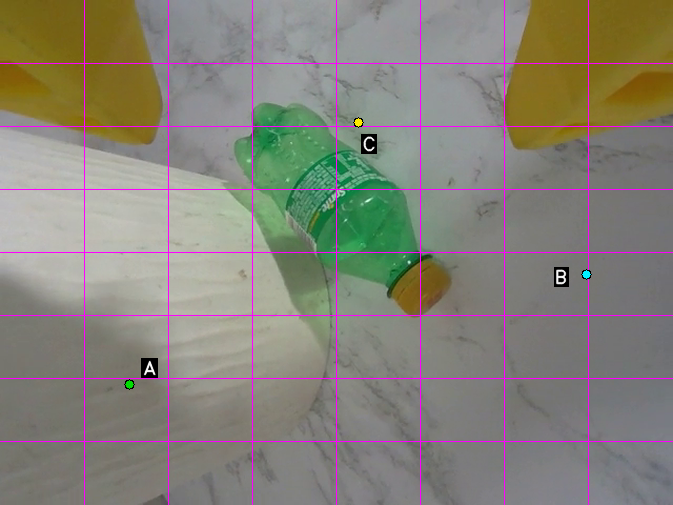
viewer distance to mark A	7.3 in
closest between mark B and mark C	mark B
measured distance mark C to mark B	6.6 in
